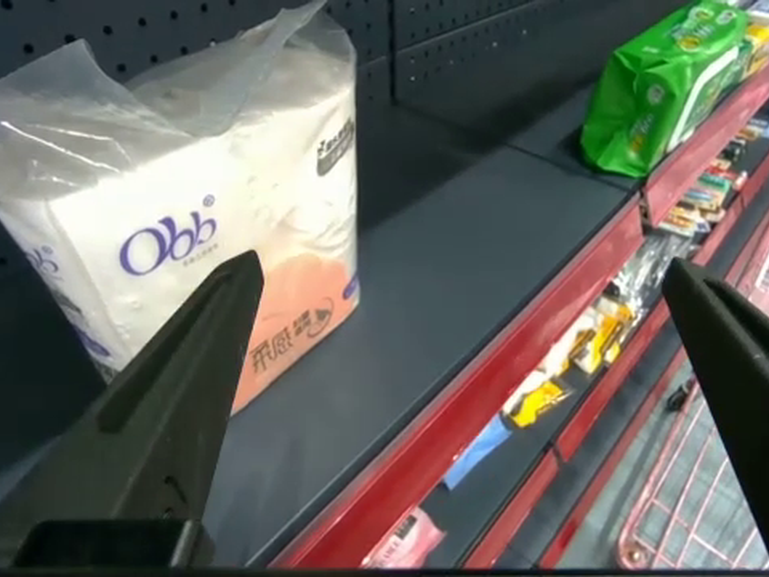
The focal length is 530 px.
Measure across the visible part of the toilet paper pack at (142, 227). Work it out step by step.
True size: about 15.4 cm
Edge pixels: (20, 248), (355, 193)
Size in the image = sqrt((355 - 20)^2 + (248 - 193)^2) = 339 px
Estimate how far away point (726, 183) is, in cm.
120.4
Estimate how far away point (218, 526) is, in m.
0.273
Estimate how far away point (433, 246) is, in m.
0.428
